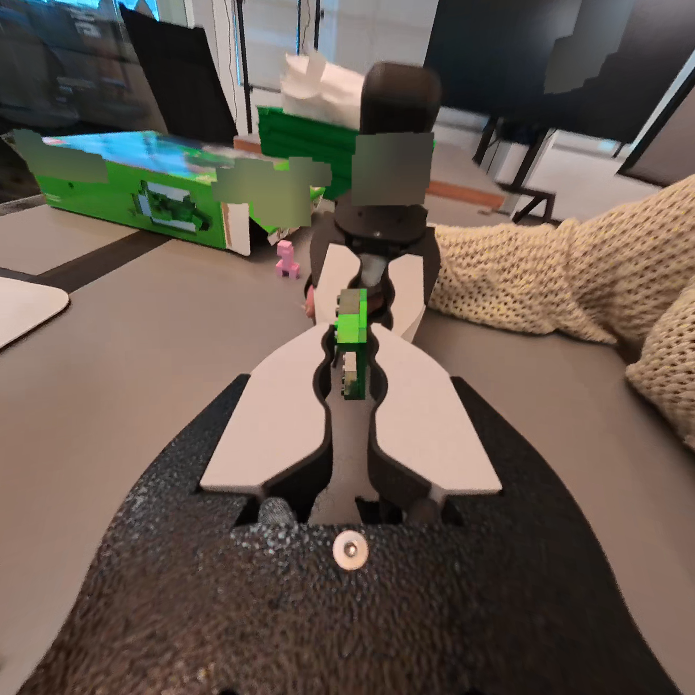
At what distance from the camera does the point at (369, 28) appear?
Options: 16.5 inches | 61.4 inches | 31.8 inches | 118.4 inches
118.4 inches
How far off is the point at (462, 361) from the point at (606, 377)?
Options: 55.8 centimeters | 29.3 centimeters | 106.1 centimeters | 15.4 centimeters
15.4 centimeters
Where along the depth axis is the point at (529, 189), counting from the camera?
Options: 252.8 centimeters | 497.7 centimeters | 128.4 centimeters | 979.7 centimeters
252.8 centimeters
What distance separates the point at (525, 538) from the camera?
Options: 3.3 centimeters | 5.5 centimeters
5.5 centimeters
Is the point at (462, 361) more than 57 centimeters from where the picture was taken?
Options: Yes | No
No
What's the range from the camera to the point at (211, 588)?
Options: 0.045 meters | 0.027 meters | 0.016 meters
0.045 meters
